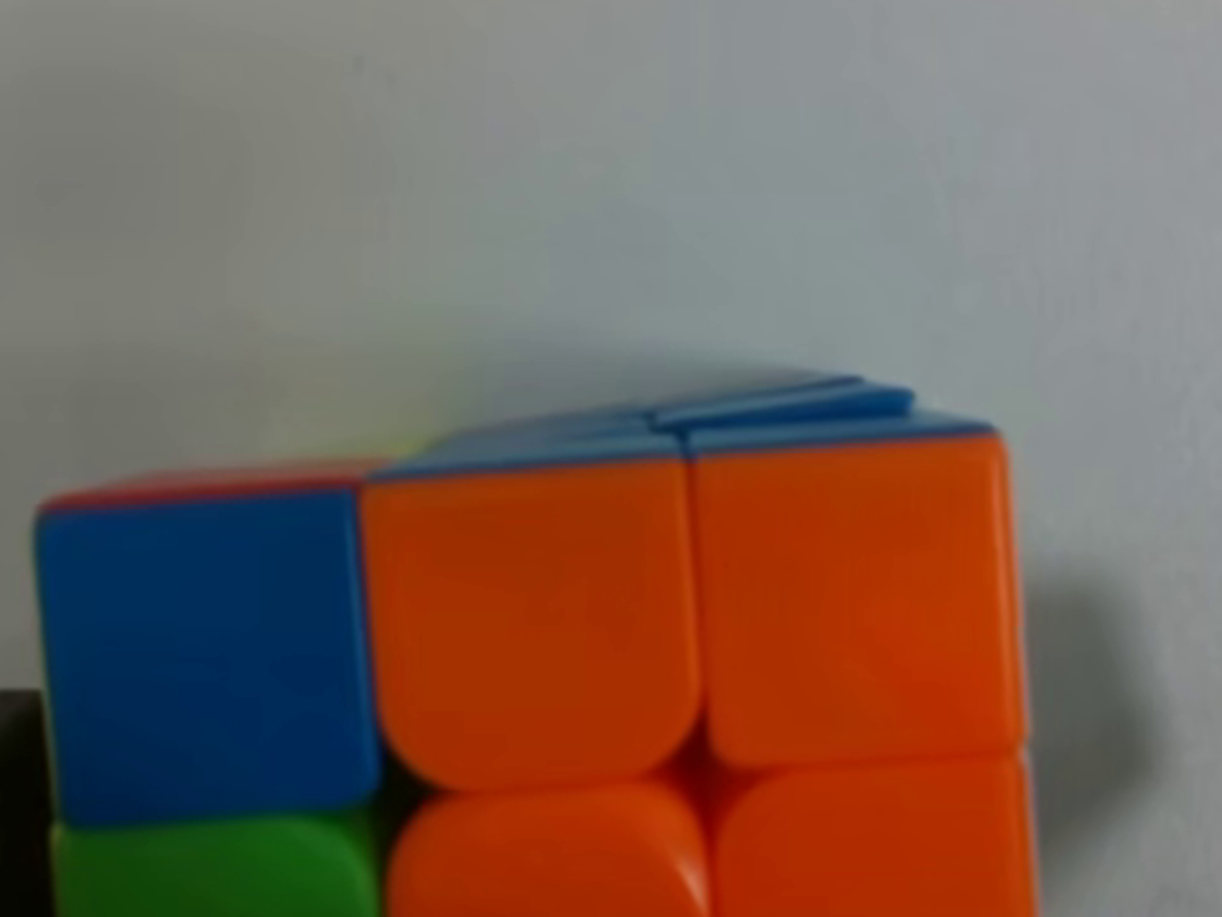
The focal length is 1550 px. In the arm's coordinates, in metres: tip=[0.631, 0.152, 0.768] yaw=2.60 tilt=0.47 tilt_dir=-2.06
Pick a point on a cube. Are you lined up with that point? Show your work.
Cube: at (693, 681)
Spot straight below the gripper: (722, 787)
Gap right in the picture: about -0.001 m
Gap up in the picture: about 0.011 m
Picture right, in the arm's axes = (cos(yaw), sin(yaw)) = (cos(2.60), sin(2.60)) = (-0.857, 0.516)
Picture up, in the arm's axes = (-sin(yaw), cos(yaw)) = (-0.516, -0.857)
Move = gap right * picture right + gap up * picture up = -0.001 * (-0.857, 0.516) + 0.011 * (-0.516, -0.857) = (-0.005, -0.010) m
Goal = tip + move = (0.631, 0.152) + (-0.005, -0.010) = (0.626, 0.142) m
Distance to move = sqrt((-0.005)^2 + (-0.010)^2) = 0.011 m
Lined up (within 0.02 m)? 0.011 < 0.02, so yes
